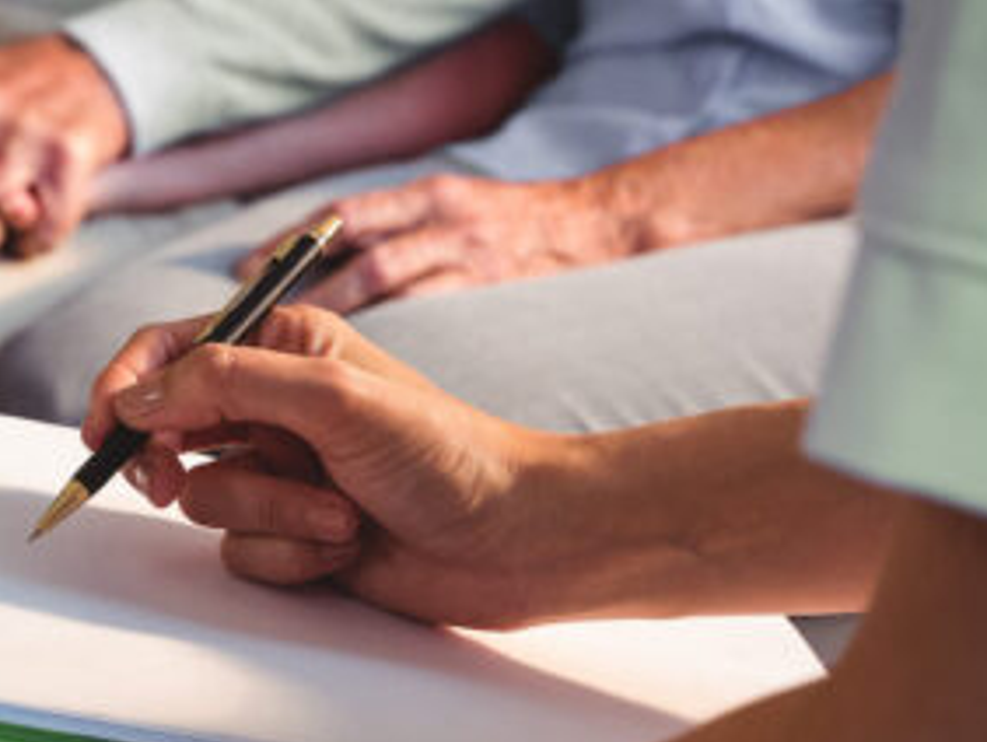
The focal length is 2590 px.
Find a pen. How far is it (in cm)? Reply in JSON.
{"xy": [211, 334], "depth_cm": 74.3}
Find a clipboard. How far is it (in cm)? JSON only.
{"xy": [141, 617], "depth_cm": 69.0}
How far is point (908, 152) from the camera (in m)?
0.476
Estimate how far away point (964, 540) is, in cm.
49.5
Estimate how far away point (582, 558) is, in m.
0.731
